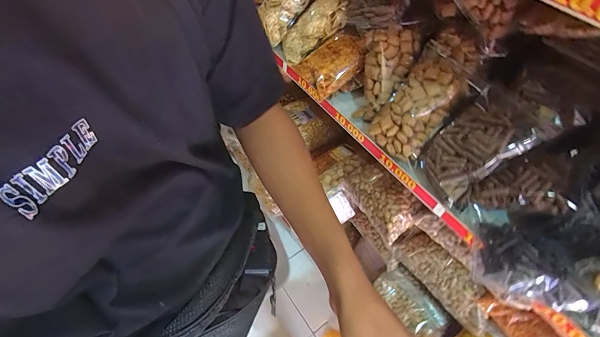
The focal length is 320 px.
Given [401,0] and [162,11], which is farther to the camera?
[401,0]

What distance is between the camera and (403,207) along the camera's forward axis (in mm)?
730

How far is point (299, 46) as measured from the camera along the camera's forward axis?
77.3 cm

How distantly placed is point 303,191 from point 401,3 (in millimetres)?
457

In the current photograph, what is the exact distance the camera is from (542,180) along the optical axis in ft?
1.604

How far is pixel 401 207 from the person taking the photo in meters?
0.730

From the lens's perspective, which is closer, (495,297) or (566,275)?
(566,275)

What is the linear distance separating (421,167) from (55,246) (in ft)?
1.756

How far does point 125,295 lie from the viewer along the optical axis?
0.973 feet

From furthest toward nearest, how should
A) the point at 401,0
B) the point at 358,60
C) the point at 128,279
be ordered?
the point at 358,60, the point at 401,0, the point at 128,279

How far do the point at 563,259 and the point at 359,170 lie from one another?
0.514 m

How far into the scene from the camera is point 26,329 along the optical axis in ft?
0.769

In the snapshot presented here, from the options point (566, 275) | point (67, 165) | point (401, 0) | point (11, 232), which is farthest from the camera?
point (401, 0)

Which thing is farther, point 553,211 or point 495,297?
point 495,297

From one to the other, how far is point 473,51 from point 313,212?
44.9 cm

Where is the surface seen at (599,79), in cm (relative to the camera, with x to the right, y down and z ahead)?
(46.4, -13.7, 49.3)

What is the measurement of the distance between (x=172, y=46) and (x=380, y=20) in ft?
1.626

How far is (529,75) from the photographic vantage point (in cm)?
56.7

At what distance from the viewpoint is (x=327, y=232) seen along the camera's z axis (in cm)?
34.7

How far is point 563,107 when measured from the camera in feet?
1.739

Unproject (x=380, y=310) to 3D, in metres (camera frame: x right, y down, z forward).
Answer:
(0.078, 0.137, 0.309)

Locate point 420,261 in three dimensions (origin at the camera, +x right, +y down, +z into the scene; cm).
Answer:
(29.1, 22.5, 77.2)

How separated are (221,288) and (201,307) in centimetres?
2.7
